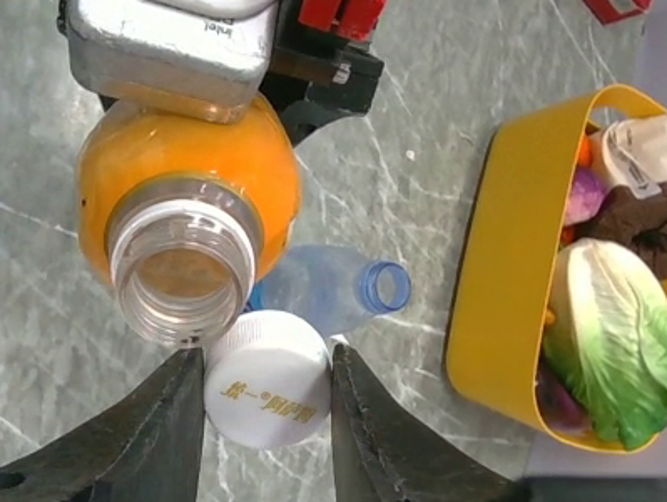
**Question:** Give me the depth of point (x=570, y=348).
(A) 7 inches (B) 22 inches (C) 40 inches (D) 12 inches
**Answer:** (B) 22 inches

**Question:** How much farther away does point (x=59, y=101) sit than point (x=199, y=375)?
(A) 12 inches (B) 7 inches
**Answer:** (A) 12 inches

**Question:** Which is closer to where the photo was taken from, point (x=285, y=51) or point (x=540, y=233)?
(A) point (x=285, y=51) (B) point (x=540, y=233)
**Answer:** (A) point (x=285, y=51)

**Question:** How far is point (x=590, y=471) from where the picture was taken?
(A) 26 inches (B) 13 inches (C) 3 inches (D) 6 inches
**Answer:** (A) 26 inches

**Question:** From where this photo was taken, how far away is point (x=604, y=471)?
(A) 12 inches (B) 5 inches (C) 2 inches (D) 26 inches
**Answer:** (D) 26 inches

